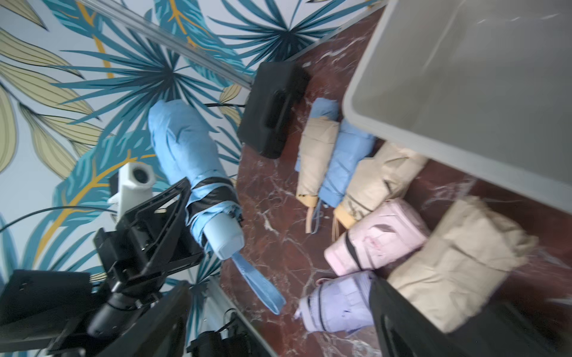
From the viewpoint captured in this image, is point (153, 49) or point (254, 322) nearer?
point (254, 322)

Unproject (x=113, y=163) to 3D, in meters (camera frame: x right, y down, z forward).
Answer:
(-0.483, -0.034, 0.577)

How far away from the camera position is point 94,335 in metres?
0.22

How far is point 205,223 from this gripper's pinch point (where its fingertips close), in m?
0.11

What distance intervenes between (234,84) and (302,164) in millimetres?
571

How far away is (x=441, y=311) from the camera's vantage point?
0.22 metres

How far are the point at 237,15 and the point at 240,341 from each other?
30.52 inches

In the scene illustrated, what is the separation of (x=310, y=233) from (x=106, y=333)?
1.118ft

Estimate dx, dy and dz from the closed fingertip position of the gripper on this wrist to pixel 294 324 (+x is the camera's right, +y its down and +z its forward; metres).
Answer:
(0.029, 0.249, 0.338)

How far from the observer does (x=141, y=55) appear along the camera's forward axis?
612mm

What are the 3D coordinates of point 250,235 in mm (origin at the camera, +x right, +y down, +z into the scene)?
(-94, 171, 615)

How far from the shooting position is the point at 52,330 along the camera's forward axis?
190mm

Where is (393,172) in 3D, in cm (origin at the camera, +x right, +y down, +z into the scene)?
(15.9, -0.5, 28.5)

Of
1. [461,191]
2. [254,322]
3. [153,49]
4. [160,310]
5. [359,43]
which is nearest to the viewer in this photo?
[160,310]

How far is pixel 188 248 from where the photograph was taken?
0.22 metres

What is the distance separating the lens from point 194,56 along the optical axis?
69.4 centimetres

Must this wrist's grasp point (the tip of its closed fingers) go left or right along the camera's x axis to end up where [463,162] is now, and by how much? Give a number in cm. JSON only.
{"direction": "right", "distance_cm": 13.7}

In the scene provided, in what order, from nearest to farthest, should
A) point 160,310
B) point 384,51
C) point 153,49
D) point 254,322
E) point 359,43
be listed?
1. point 160,310
2. point 384,51
3. point 359,43
4. point 254,322
5. point 153,49

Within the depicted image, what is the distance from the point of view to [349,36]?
1.471 feet

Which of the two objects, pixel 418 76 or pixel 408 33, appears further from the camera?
pixel 418 76

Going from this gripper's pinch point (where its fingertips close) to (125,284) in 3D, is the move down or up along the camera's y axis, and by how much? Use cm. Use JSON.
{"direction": "down", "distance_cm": 4.4}

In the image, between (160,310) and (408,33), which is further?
(408,33)

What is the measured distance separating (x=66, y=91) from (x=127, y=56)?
0.18 m

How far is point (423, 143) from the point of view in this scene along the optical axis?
0.565 feet

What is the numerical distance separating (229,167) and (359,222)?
1.977 feet

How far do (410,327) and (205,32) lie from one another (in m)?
0.76

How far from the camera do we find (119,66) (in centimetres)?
58.0
